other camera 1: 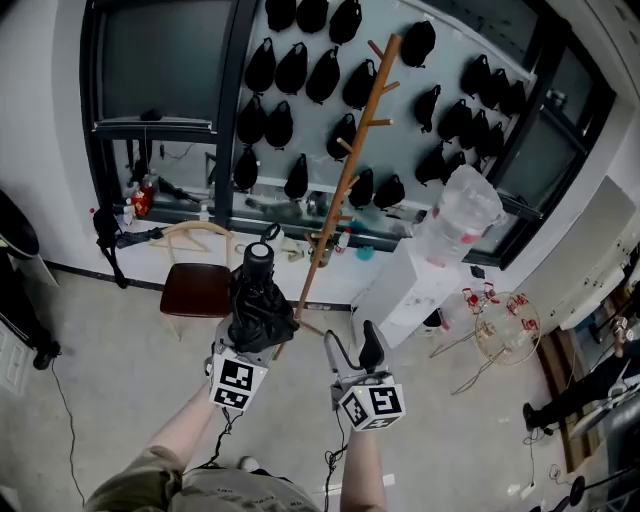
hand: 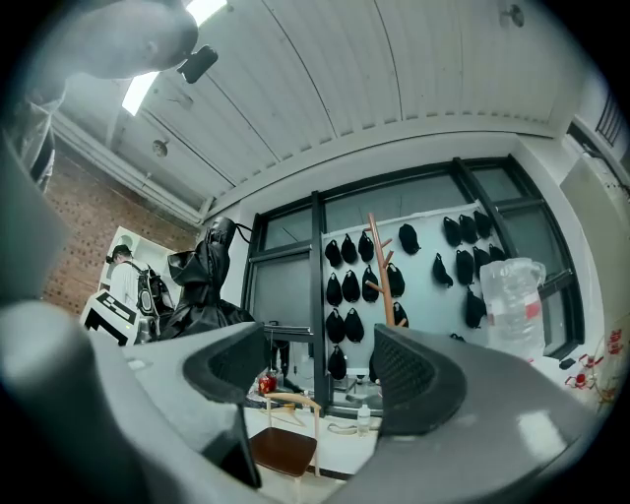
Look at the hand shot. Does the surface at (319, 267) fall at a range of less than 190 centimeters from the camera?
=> Yes.
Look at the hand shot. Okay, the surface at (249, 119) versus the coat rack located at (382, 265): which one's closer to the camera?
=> coat rack located at (382, 265)
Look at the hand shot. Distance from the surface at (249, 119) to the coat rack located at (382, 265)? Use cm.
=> 169
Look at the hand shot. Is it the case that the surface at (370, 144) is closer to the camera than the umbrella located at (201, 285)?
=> No.
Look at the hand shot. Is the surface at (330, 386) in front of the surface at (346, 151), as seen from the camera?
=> Yes.
